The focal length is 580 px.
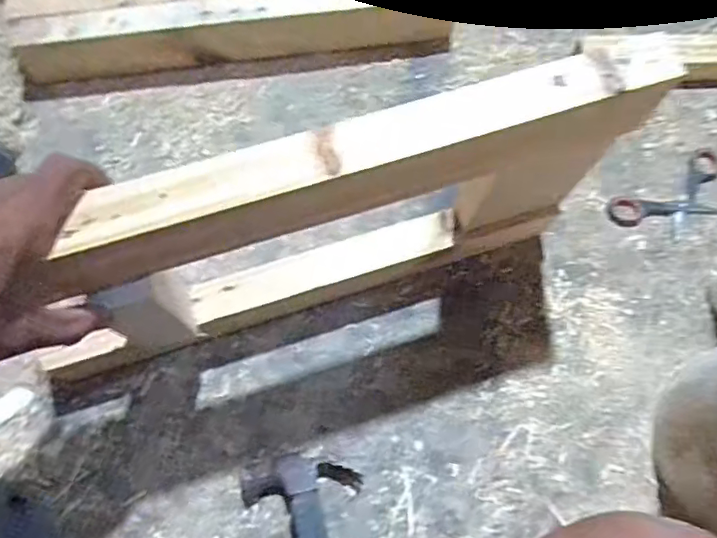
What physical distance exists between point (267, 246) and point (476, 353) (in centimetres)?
23.4

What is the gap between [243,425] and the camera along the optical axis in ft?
1.73

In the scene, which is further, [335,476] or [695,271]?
[695,271]

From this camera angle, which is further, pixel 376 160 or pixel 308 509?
pixel 308 509

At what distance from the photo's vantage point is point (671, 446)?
49.7 centimetres

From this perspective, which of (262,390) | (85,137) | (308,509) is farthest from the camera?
(85,137)

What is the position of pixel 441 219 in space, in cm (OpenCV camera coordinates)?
(7.6, -4.6, 53.6)

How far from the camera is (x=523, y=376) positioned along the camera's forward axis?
0.55 metres

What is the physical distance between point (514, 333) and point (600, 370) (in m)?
0.09

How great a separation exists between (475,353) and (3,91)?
58.5 centimetres

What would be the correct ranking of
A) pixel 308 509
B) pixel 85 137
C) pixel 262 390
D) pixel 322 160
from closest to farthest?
pixel 322 160 → pixel 308 509 → pixel 262 390 → pixel 85 137

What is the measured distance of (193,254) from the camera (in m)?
0.36

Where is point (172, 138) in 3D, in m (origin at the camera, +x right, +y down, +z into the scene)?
(-0.205, -0.144, 0.632)

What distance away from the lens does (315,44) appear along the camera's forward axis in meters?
0.68

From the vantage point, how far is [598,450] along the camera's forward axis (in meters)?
0.53

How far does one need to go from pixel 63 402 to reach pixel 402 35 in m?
0.54

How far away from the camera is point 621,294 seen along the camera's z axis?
58.2cm

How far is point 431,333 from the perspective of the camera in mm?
564

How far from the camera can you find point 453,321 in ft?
1.86

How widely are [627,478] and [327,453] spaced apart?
26.5 cm

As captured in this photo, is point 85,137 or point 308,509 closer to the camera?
point 308,509

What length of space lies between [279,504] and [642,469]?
322 millimetres

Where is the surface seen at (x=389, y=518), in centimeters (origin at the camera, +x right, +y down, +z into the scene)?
(2.6, 21.6, 50.3)
